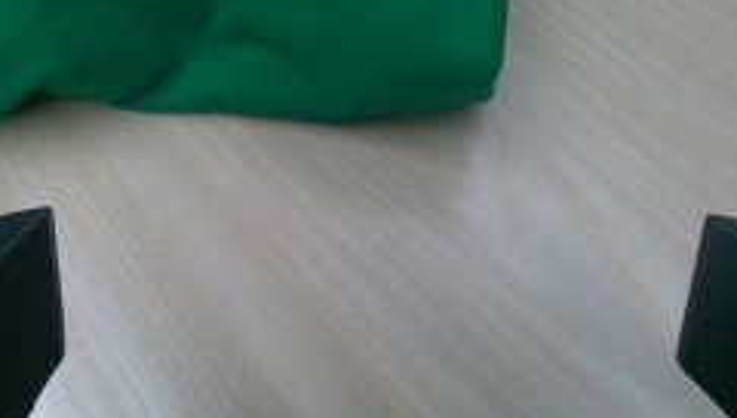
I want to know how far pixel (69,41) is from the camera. 16.2 cm
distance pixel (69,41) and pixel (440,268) 11.0 cm
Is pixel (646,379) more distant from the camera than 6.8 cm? Yes
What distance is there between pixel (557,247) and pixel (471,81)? 4.8 cm
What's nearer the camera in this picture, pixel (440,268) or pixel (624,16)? Pixel (440,268)
